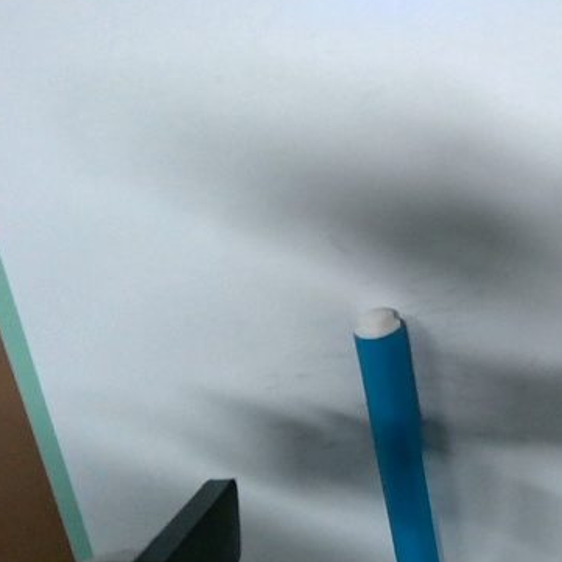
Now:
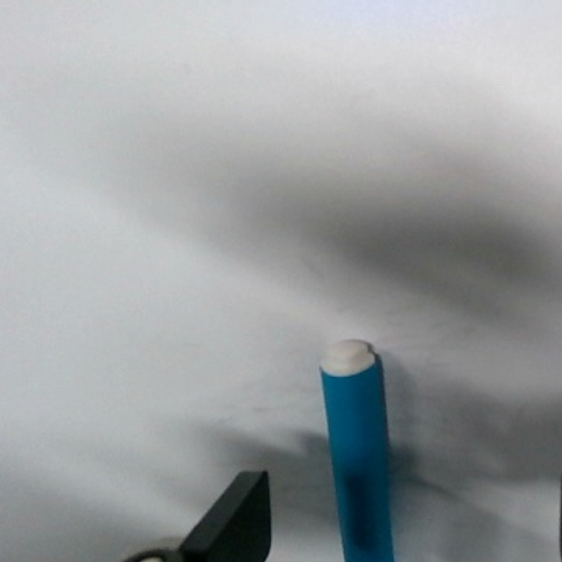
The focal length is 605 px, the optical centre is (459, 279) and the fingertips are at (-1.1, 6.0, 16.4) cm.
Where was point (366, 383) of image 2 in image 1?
[394, 345]
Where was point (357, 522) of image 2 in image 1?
[395, 471]
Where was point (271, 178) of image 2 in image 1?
[295, 170]
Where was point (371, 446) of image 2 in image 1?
[403, 401]
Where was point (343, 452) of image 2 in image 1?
[378, 407]
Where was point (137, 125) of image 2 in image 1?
[172, 126]
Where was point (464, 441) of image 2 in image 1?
[485, 394]
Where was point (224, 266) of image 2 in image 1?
[261, 250]
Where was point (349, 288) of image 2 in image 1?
[373, 263]
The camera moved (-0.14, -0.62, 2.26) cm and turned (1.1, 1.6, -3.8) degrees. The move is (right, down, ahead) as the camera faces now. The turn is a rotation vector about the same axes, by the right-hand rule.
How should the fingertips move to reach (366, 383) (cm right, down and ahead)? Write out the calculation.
Match in image 1: (394, 345)
Lens distortion: small
Without the rotation = (394, 345) rotated by (-1.1, -1.6, 3.8) degrees = (372, 352)
Shift in y = 352 - 383 = -31 px
Pixels from centre = 352 - 279 = 73 px
Depth = (focal length * move down - pixels from centre * move ahead) / shift = (605 * (-0.62) - 73 * 2.26) / (-31) = (-375.1 - 164.98) / (-31) = -540.08 / (-31) = 17.4 cm
Right of the camera = (x - centre x) * depth / focal length = (366 - 459) * 17.4 / 605 = -2.7 cm
Down from the camera = (y - centre y) * depth / focal length = (383 - 279) * 17.4 / 605 = 3.0 cm
Offset = (right, down, depth) - fingertips = (-2.7, 3.0, 17.4) - (-1.1, 6.0, 16.4) = (-1.6, -3.0, 1.0) cm
Would the fingertips close on that exact spot? no
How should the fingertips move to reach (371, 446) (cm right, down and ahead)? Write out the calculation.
Match in image 1: (403, 401)
Lens distortion: small
Without the rotation = (403, 401) rotated by (-1.1, -1.6, 3.8) degrees = (377, 409)
Shift in y = 409 - 446 = -37 px
Pixels from centre = 409 - 279 = 130 px
Depth = (focal length * move down - pixels from centre * move ahead) / shift = (605 * (-0.62) - 130 * 2.26) / (-37) = (-375.1 - 293.8) / (-37) = -668.9 / (-37) = 18.1 cm
Right of the camera = (x - centre x) * depth / focal length = (371 - 459) * 18.1 / 605 = -2.6 cm
Down from the camera = (y - centre y) * depth / focal length = (446 - 279) * 18.1 / 605 = 5.0 cm
Offset = (right, down, depth) - fingertips = (-2.6, 5.0, 18.1) - (-1.1, 6.0, 16.4) = (-1.5, -1.0, 1.7) cm
Would the fingertips close on that exact spot? no
